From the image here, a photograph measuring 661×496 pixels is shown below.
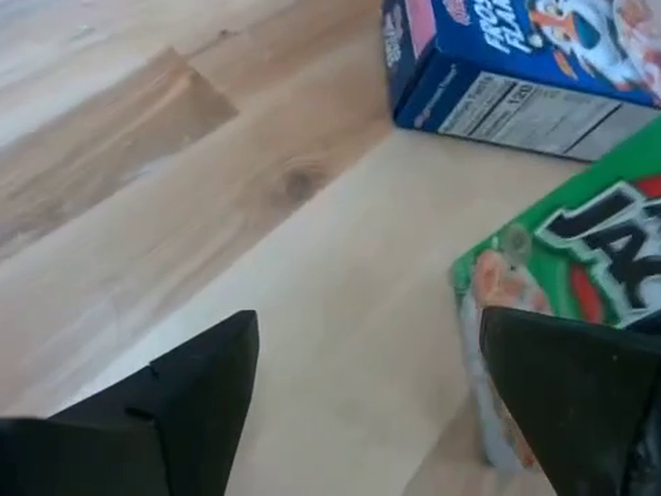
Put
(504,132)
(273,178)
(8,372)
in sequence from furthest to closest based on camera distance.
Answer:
(504,132) → (273,178) → (8,372)

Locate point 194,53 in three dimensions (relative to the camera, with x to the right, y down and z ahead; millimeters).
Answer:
(-55, -79, 181)

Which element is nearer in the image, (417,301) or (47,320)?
(47,320)

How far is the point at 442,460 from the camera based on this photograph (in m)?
0.141

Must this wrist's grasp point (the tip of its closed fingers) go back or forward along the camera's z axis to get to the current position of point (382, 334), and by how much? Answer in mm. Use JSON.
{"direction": "forward", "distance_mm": 44}

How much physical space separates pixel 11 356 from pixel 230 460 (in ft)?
0.246

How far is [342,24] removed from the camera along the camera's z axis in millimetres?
214

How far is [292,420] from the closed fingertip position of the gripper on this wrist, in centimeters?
4.5

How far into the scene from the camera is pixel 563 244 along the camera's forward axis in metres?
0.116

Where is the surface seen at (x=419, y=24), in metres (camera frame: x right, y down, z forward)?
(0.034, -0.087, 0.173)

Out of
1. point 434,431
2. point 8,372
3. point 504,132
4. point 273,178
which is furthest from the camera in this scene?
point 504,132

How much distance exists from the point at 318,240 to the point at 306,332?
34 millimetres

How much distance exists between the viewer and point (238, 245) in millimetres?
152

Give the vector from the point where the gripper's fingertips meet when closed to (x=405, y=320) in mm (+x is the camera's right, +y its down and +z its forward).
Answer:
(17, 5, 49)

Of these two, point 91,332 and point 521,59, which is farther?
point 521,59

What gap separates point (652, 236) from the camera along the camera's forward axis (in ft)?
0.316

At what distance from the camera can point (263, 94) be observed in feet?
0.597

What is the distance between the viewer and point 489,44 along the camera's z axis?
0.551 ft

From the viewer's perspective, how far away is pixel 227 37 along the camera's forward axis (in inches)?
7.44

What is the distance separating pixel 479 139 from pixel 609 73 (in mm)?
55

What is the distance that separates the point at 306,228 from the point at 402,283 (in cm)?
4.1

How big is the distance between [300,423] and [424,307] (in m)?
0.061

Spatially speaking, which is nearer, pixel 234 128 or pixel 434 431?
pixel 434 431

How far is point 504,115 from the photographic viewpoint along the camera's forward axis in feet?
0.612

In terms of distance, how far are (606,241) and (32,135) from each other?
0.567 feet

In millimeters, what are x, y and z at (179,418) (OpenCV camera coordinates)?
(-22, 25, 66)

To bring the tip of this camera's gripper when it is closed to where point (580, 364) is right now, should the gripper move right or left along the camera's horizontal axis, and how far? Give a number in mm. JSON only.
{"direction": "right", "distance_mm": 30}
